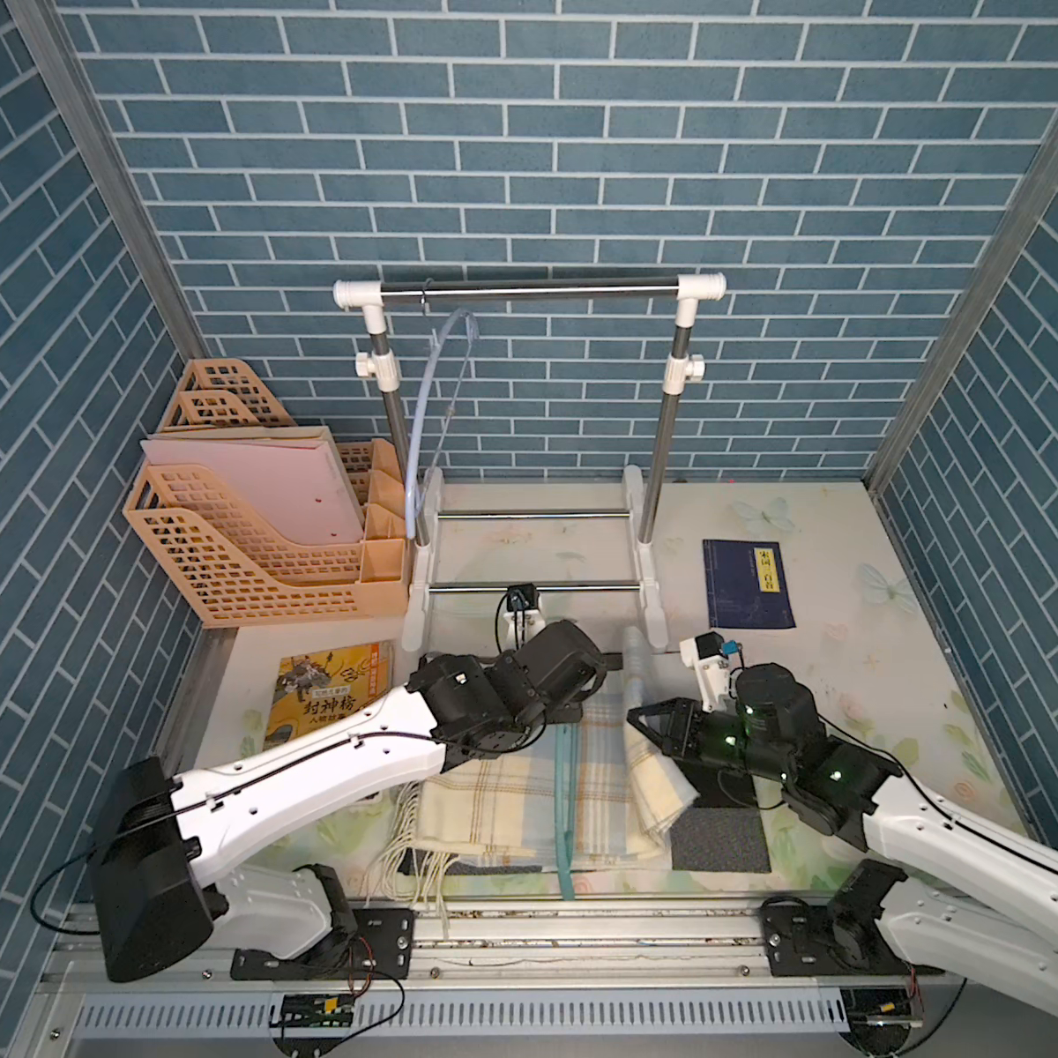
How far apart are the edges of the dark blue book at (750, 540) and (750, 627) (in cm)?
16.8
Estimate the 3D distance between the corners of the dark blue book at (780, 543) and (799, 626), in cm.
16.1
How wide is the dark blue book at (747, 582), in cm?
13.7
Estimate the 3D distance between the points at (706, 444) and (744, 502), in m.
0.130
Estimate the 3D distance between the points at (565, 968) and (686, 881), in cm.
17.6
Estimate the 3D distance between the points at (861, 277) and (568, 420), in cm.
50.3
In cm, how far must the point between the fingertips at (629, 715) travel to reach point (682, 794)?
10.7
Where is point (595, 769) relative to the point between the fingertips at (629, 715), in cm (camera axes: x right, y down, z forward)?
-3.5, 9.1, 7.2
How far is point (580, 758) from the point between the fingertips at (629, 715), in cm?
13.0
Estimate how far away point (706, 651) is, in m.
0.747
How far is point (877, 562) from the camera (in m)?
1.140
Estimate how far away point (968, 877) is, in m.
0.510
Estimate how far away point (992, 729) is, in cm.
97.0
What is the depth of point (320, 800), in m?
0.455
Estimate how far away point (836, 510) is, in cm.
121.9
